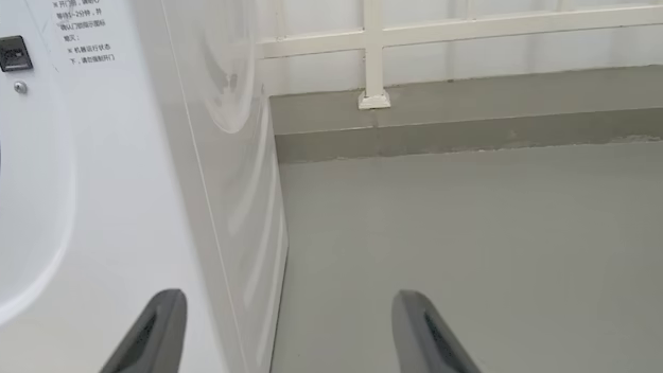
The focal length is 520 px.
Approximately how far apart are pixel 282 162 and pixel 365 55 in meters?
0.294

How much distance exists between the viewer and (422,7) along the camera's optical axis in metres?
1.180

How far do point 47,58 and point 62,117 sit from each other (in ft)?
0.134

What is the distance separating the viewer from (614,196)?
0.945 metres

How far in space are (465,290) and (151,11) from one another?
60.1 centimetres

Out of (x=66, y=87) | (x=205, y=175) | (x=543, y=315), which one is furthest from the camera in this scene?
(x=543, y=315)

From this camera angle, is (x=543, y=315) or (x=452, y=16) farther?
(x=452, y=16)

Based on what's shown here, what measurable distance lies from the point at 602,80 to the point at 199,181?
1.105 metres

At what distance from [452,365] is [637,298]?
0.762m

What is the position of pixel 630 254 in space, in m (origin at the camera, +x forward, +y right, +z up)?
(0.810, 0.437, -0.103)

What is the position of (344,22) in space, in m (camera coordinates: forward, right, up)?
(1.176, 0.024, 0.358)

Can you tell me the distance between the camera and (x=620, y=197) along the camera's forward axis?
0.938 m

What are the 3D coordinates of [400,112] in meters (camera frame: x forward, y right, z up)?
(1.183, 0.148, 0.160)

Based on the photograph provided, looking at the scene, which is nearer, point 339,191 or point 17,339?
point 17,339

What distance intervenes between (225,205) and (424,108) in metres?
0.801

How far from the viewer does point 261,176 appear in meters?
0.662

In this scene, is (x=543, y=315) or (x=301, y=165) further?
(x=301, y=165)

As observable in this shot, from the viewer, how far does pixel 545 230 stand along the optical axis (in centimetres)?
87.7

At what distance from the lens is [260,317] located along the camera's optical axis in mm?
607

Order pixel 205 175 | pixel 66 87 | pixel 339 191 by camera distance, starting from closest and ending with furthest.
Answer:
pixel 66 87, pixel 205 175, pixel 339 191

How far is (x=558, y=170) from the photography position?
1038 mm

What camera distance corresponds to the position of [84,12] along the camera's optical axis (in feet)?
0.985

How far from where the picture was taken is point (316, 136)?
44.84 inches
